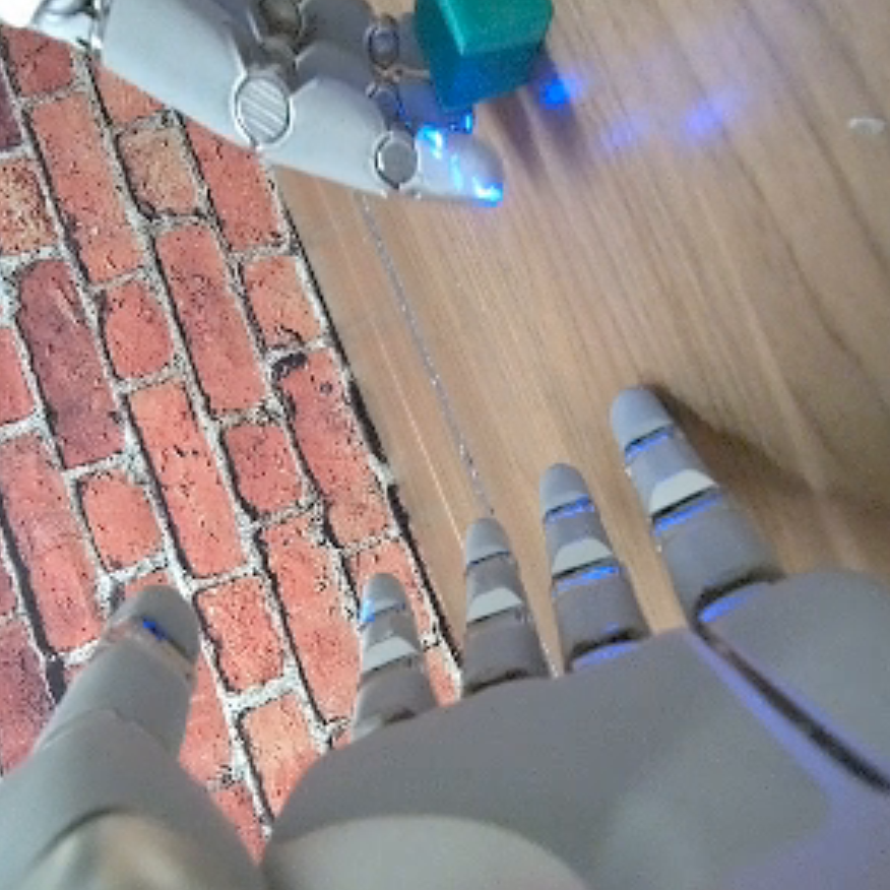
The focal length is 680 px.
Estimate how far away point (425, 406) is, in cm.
44.1
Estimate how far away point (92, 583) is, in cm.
62.4
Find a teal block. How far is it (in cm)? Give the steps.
Location: (461, 38)
Edges: (419, 36), (541, 36)
Size in pixels = 541 - 419 = 122 px
Physical size ≈ 3.2 cm
Depth = focal length * physical size / size in pixels = 680 * 3.2 / 122 = 17.8 cm
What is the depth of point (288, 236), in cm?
67.9
